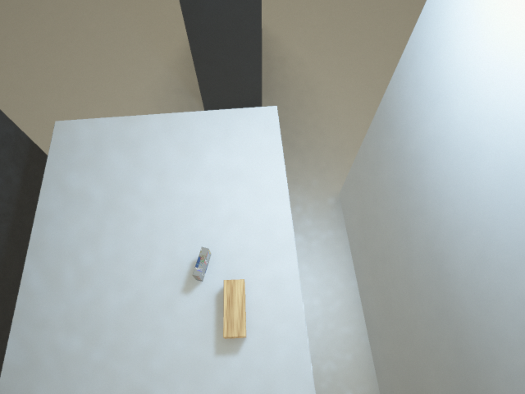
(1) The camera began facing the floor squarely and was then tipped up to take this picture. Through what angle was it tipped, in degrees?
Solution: 26
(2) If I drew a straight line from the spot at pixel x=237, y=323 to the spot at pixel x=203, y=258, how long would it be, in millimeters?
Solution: 149
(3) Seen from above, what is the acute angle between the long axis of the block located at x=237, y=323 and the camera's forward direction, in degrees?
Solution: 3
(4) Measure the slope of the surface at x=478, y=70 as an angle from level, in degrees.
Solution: 90
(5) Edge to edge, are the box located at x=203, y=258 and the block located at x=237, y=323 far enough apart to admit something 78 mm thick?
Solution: No
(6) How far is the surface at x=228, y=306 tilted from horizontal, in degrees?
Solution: 1
